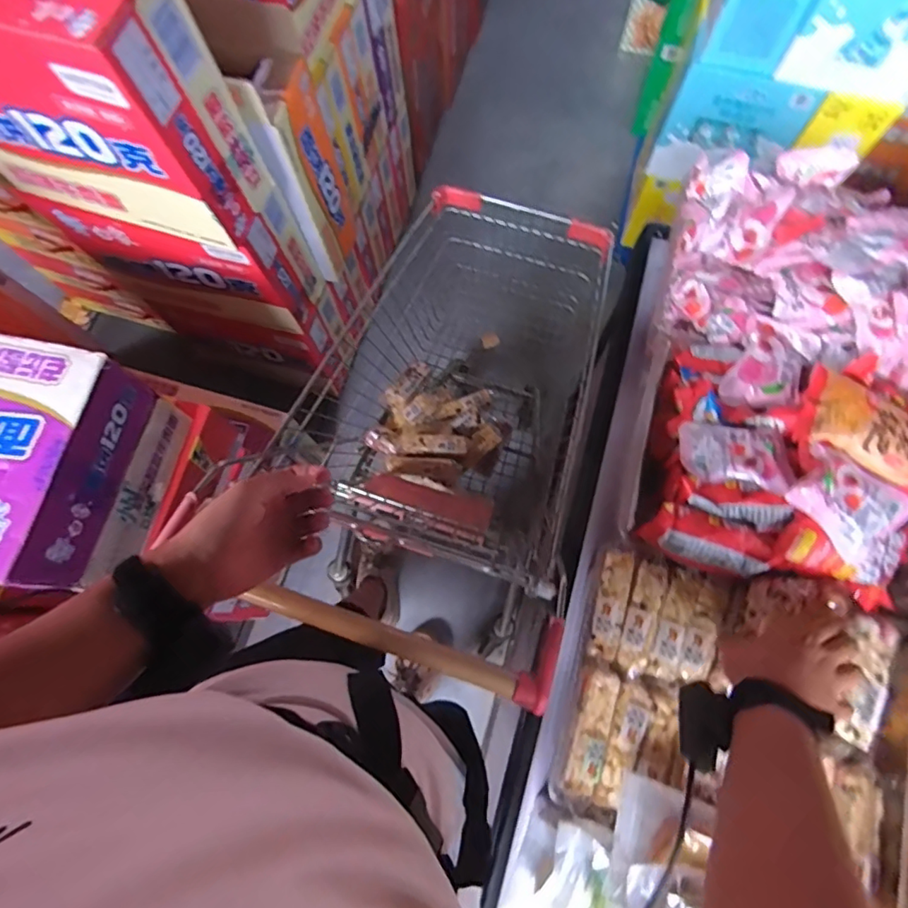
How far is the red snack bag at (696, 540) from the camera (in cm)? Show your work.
Edge pixels: (644, 522), (770, 568)
Actual size ~ 15.0 cm
Size in the image = sqrt((770 - 644)**2 + (568 - 522)**2) = 134 px
Focal length ~ 530 px
Depth = focal length * actual size / size in the image = 530 * 15.0 / 134 = 59.3 cm
